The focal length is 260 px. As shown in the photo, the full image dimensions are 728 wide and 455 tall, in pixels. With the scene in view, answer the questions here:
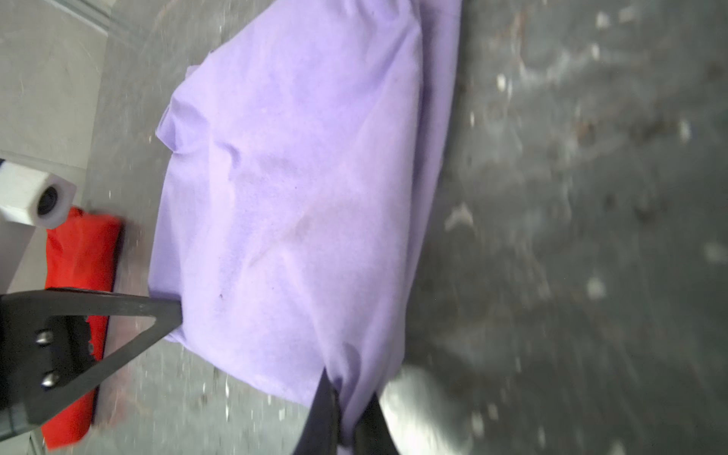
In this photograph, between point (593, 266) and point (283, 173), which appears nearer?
point (593, 266)

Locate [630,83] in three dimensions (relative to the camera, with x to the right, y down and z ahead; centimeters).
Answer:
(9.0, -4.3, 8.1)

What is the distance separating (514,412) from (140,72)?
0.478 m

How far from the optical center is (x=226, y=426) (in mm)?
168

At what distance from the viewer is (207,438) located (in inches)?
7.00

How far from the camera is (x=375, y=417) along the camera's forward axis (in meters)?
0.072

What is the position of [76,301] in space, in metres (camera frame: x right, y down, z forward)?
(-0.155, 0.039, 0.146)

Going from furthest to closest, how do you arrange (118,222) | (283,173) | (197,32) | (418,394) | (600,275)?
(118,222)
(197,32)
(283,173)
(418,394)
(600,275)

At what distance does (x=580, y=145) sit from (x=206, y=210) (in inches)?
8.18

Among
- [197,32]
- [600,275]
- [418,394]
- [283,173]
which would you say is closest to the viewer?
[600,275]

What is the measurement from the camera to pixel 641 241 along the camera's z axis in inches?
3.00

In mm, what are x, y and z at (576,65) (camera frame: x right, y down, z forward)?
(80, -53, 89)

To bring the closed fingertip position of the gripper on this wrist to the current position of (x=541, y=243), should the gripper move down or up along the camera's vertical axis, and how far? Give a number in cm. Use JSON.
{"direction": "up", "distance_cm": 4.5}

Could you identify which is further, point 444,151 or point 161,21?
point 161,21

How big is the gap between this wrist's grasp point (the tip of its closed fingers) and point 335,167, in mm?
79

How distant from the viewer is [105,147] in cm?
38.6

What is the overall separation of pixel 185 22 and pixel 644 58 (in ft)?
1.189

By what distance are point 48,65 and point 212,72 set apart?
20.51 inches

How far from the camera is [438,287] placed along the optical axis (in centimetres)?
10.6

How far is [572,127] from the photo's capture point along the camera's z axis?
0.088m

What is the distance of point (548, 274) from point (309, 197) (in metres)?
0.098

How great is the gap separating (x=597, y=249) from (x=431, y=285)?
5.4cm

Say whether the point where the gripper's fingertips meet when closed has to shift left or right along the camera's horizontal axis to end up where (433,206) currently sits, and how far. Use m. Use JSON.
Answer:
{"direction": "right", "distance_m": 0.037}

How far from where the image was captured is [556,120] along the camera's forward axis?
9.0cm

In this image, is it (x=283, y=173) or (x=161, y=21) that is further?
(x=161, y=21)

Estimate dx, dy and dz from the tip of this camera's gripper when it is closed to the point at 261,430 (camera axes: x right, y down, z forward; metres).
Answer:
(-0.050, 0.062, 0.057)

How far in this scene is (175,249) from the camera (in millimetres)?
220
